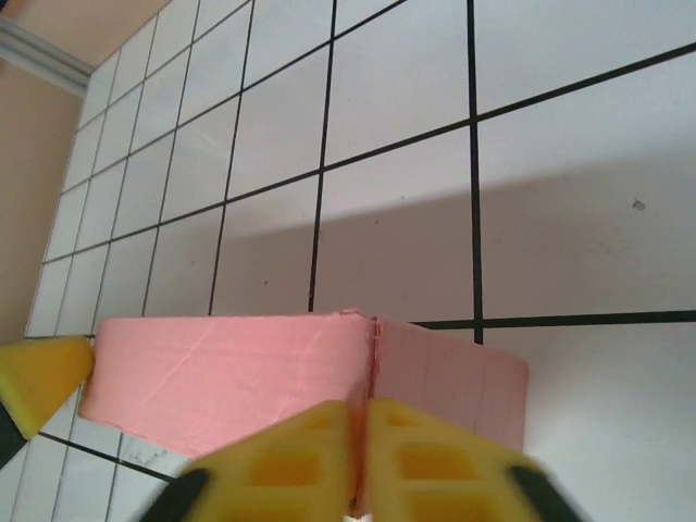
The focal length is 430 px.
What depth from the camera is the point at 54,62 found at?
0.664m

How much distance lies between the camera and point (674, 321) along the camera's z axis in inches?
5.64

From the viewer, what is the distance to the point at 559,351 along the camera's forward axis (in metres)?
0.163

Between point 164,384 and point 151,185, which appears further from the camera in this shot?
point 151,185

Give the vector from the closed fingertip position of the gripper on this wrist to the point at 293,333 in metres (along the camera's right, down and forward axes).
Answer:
(-0.016, -0.017, 0.016)

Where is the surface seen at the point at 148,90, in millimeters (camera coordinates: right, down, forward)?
(-229, -201, 490)

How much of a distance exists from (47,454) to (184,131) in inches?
13.75

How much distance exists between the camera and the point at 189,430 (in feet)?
0.431

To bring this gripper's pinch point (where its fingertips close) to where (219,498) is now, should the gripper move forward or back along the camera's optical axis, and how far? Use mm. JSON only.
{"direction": "back", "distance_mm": 36}

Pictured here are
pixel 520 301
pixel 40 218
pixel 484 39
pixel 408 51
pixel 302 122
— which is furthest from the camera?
pixel 40 218

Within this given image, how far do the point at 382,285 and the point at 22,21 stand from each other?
722 mm

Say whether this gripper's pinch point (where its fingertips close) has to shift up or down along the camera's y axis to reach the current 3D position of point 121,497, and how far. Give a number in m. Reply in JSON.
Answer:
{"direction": "down", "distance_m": 0.143}

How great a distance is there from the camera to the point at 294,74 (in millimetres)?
315

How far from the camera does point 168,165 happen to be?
0.410 meters

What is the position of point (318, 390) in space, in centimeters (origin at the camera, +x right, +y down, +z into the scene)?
(-0.7, 2.9, 10.0)

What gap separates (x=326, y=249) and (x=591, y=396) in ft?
0.497

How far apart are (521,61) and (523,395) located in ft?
0.499

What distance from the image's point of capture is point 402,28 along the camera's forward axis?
25.6cm

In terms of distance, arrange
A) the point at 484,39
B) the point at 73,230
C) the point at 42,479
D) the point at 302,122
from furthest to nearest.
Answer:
the point at 73,230
the point at 42,479
the point at 302,122
the point at 484,39

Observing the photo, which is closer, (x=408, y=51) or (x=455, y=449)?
(x=455, y=449)

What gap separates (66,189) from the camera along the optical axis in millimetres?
591

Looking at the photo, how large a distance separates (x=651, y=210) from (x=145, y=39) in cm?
59.1

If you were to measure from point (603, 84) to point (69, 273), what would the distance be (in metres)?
0.557

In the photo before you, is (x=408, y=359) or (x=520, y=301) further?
(x=520, y=301)

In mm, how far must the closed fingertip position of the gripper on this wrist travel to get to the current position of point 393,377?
13

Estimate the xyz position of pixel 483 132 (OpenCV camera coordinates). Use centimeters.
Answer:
(6.5, -6.4, 20.6)

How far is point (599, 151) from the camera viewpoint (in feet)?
0.560
